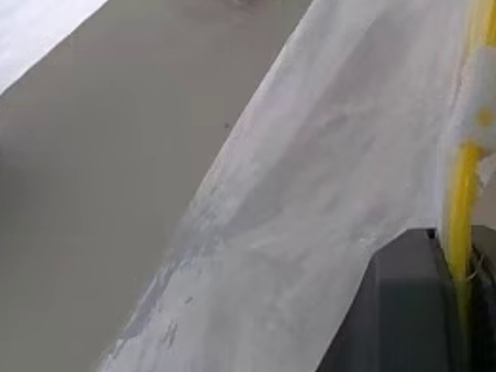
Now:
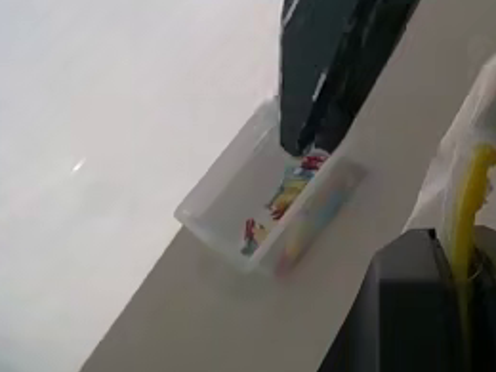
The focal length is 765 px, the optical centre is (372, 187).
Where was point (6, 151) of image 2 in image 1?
out of view
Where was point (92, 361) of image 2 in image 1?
[31, 66]
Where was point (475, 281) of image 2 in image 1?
on the gripper
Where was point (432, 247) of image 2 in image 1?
on the gripper
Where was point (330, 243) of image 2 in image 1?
out of view
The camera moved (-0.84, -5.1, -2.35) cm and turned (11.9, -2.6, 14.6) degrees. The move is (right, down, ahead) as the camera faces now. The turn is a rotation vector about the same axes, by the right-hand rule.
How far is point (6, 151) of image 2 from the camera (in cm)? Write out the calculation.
Same point in image 1: out of view, so can't triangulate
Depth ≈ 79.5 cm
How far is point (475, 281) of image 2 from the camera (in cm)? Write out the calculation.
Same point in image 1: it moves with the camera, so can't triangulate
Depth ≈ 8.1 cm
